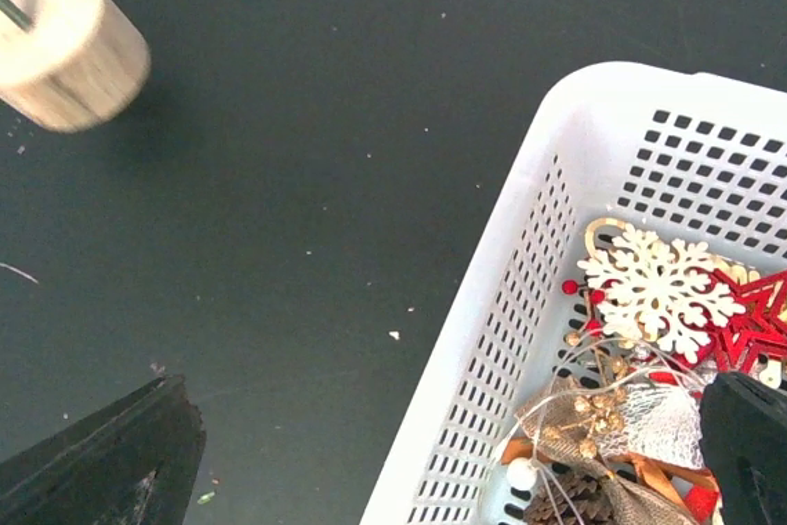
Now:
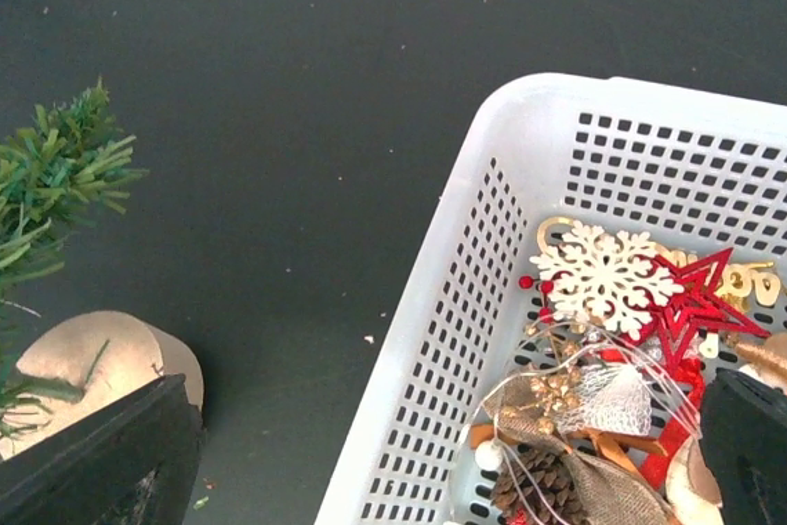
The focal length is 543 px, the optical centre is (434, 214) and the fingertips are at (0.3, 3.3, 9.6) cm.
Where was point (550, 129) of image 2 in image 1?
[618, 125]
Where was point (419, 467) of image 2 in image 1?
[452, 489]
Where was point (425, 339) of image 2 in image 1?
[474, 354]
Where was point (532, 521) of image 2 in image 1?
out of view
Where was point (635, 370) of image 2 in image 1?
[687, 394]
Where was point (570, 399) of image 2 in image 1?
[616, 421]
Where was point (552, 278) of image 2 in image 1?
[602, 286]
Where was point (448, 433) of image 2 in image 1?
[482, 450]
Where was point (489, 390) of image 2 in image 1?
[527, 404]
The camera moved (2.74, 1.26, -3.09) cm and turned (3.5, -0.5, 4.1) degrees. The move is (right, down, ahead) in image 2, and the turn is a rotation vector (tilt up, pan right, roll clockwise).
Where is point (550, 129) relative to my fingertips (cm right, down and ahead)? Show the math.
Same point in image 1: (618, 125)
Lens distortion: small
Without the rotation = (618, 125) rotated by (-3.5, 0.5, -4.1) degrees = (616, 146)
Shift in x = 616 - 550 = 66 px
Pixels from centre = 616 - 434 = 182 px
Depth = (focal length * move right - pixels from centre * move ahead) / shift = (543 * 2.74 - 182 * (-3.09)) / 66 = (1487.82 - (-562.38)) / 66 = 2050.2 / 66 = 31.1 cm
Right of the camera = (x - centre x) * depth / focal length = (550 - 434) * 31.1 / 543 = 6.6 cm
Down from the camera = (y - centre y) * depth / focal length = (129 - 214) * 31.1 / 543 = -4.9 cm
Offset = (right, down, depth) - fingertips = (6.6, -4.9, 31.1) - (0.3, 3.3, 9.6) = (6.3, -8.2, 21.5) cm
Is that point where the fingertips would close? no
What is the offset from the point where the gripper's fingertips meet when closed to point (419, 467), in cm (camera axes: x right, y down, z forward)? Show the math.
Same point in image 1: (452, 489)
Lens distortion: small
Without the rotation = (452, 489) rotated by (-3.5, 0.5, -4.1) degrees = (479, 530)
Shift in y = 530 - 467 = 63 px
Pixels from centre = 530 - 214 = 316 px
Depth = (focal length * move down - pixels from centre * move ahead) / shift = (543 * 1.26 - 316 * (-3.09)) / 63 = (684.18 - (-976.44)) / 63 = 1660.62 / 63 = 26.4 cm
Right of the camera: about -0.8 cm
Down from the camera: about 12.4 cm
Offset = (right, down, depth) - fingertips = (-0.8, 12.4, 26.4) - (0.3, 3.3, 9.6) = (-1.1, 9.1, 16.8) cm
Is that point where the fingertips would close? no
